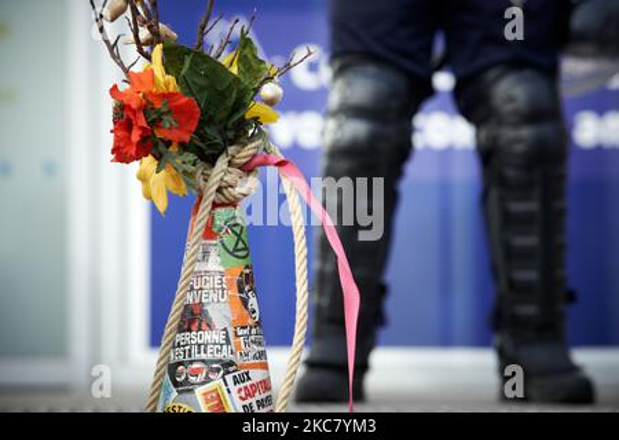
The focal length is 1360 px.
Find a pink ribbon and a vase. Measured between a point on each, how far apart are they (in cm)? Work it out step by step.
Pink ribbon: pixel (334, 245), depth: about 148.0 cm
Vase: pixel (220, 327), depth: about 146.3 cm
Offset across the image: about 15.1 cm
Depth offset = 148.0 - 146.3 = 1.7 cm
Straight-line distance = sqrt(offset across the image^2 + depth offset^2) = sqrt(15.1^2 + 1.7^2) = 15.2 cm
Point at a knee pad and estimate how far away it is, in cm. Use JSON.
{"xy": [522, 190], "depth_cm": 224.5}
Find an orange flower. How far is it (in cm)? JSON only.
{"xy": [139, 120], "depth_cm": 141.1}
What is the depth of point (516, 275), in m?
2.26
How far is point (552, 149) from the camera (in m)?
2.24
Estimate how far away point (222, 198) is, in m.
1.48
